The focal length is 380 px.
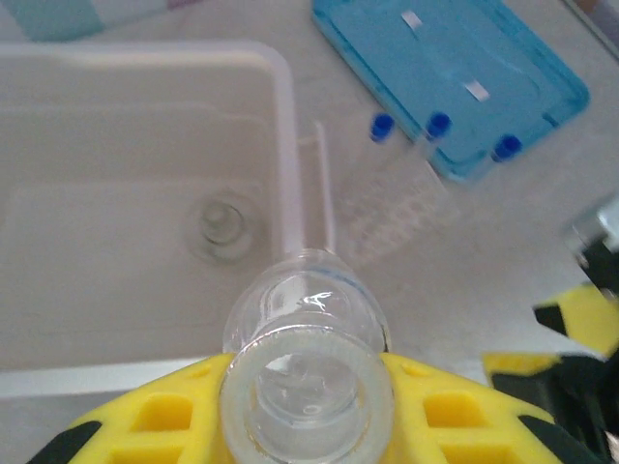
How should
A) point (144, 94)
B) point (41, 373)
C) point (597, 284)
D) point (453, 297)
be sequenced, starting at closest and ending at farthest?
point (597, 284) → point (41, 373) → point (144, 94) → point (453, 297)

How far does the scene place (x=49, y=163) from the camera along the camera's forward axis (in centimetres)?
38.1

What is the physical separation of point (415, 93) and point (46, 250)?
0.460 meters

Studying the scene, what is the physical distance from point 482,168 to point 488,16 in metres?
0.246

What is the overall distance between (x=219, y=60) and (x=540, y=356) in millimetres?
284

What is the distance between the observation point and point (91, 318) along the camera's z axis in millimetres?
370

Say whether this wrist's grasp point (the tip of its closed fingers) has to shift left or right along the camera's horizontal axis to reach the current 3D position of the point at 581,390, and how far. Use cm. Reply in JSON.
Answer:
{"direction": "right", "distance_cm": 12.6}

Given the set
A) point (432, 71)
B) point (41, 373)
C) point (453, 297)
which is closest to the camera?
point (41, 373)

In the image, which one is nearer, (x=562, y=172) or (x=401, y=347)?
(x=401, y=347)

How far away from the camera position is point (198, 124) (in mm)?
341

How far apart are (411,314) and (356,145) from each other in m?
0.206

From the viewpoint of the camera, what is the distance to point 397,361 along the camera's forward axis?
3.34 inches

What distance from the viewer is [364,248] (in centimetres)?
41.1

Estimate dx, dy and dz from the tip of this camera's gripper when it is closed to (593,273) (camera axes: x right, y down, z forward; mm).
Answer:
(132, -17, 80)

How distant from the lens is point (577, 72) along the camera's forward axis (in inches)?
20.15

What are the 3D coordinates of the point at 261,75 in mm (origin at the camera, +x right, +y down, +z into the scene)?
(-32, -119, 286)

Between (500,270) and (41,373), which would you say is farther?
(500,270)

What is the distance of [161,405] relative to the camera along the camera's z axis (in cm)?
6.8

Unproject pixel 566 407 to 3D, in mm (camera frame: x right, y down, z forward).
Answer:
(125, 83, 179)

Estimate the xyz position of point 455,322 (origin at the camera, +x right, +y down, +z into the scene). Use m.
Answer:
(0.156, 0.092, 0.391)

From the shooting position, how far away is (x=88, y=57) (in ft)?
0.895

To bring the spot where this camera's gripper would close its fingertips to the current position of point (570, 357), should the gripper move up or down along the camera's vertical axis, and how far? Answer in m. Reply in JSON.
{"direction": "down", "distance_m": 0.027}

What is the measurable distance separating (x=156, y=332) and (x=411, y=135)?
0.359 meters

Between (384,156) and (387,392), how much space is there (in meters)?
0.409

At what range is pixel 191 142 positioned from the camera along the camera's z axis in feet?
1.196

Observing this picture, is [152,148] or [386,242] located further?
[386,242]

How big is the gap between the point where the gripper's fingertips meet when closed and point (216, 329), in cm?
30.0
